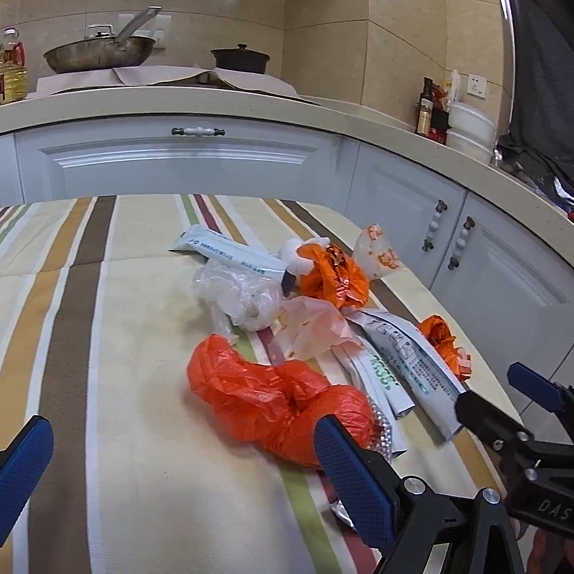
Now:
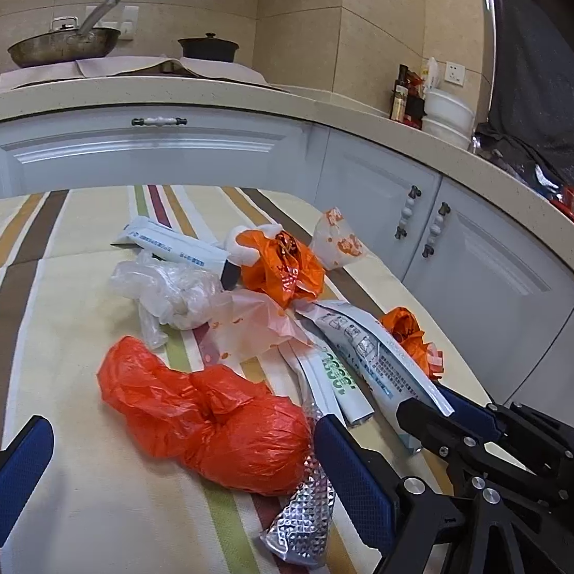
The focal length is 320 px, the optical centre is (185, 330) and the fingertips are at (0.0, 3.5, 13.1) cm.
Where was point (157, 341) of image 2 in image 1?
[230, 340]
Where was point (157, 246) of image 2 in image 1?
[219, 254]
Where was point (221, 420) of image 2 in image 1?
[302, 406]
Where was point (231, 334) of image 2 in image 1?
[298, 335]
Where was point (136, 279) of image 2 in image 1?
[217, 283]
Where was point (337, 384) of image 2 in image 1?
[384, 381]
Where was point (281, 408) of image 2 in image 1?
[352, 393]
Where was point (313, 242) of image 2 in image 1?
[355, 255]
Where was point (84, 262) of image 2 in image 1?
[146, 266]
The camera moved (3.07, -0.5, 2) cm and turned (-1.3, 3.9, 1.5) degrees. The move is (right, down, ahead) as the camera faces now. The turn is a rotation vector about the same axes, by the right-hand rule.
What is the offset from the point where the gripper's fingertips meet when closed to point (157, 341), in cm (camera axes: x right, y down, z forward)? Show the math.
Match in image 1: (230, 340)
Lens distortion: small
Without the rotation = (230, 340) rotated by (1.3, -3.9, -1.5) degrees = (208, 332)
Shift in x = 208 - 157 = 51 px
Pixels from centre = 208 - 185 = 23 px
Depth = (focal length * move right - pixels from centre * move ahead) / shift = (320 * 3.07 - 23 * 2) / 51 = (982.4 - 46) / 51 = 936.4 / 51 = 18.4 cm
Right of the camera = (x - centre x) * depth / focal length = (157 - 185) * 18.4 / 320 = -1.6 cm
Down from the camera = (y - centre y) * depth / focal length = (341 - 330) * 18.4 / 320 = 0.6 cm
From the fingertips = (right, down, depth) - fingertips = (-1.6, 0.6, 18.4) - (0.0, 3.5, 13.1) = (-1.6, -2.9, 5.3) cm
Would closing now pinch that exact spot? no
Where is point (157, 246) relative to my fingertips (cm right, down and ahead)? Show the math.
Match in image 1: (219, 254)
Lens distortion: small
Without the rotation = (219, 254) rotated by (1.3, -3.9, -1.5) degrees = (195, 246)
Shift in x = 195 - 157 = 38 px
Pixels from centre = 195 - 185 = 10 px
Depth = (focal length * move right - pixels from centre * move ahead) / shift = (320 * 3.07 - 10 * 2) / 38 = (982.4 - 20) / 38 = 962.4 / 38 = 25.3 cm
Right of the camera ≈ -2.3 cm
Down from the camera ≈ -6.8 cm
From the fingertips = (right, down, depth) - fingertips = (-2.3, -6.8, 25.3) - (0.0, 3.5, 13.1) = (-2.3, -10.3, 12.2) cm
Would closing now pinch that exact spot? no
